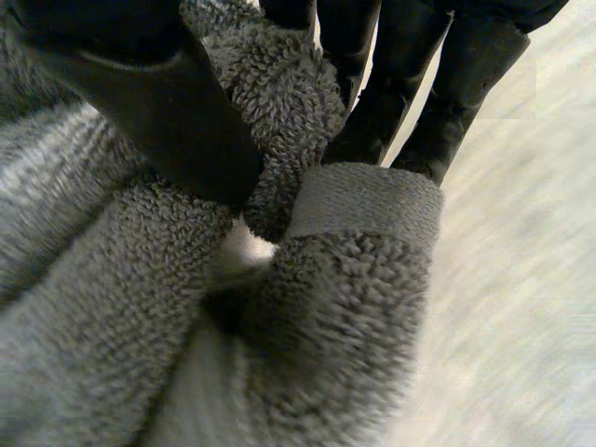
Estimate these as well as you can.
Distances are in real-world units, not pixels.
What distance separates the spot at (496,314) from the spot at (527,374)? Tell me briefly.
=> Close to 8.0 cm.
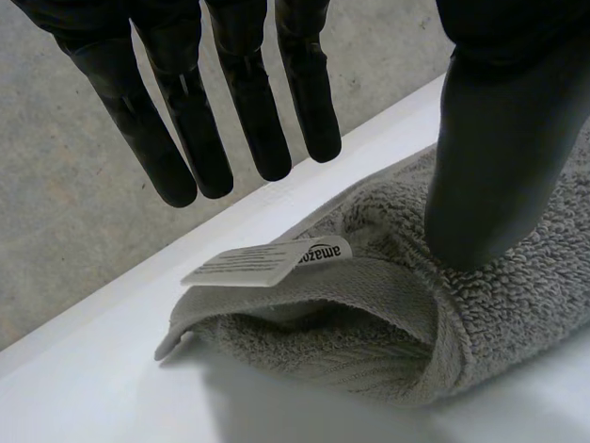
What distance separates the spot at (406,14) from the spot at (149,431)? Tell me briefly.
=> Close to 80.0 cm.
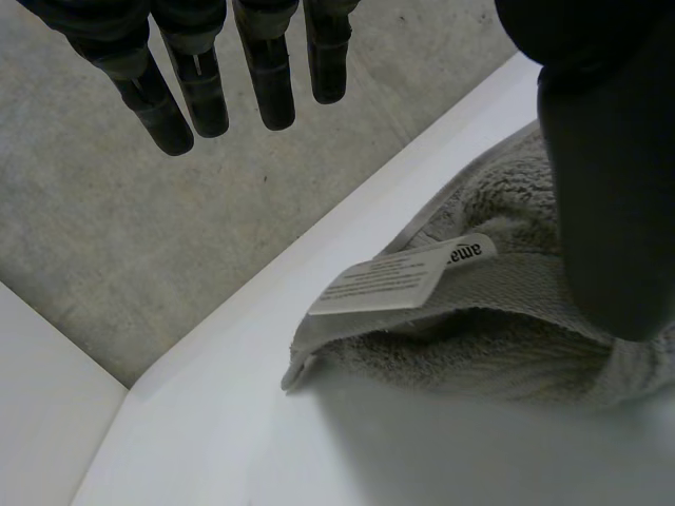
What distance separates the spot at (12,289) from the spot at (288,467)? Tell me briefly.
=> Close to 55.2 cm.
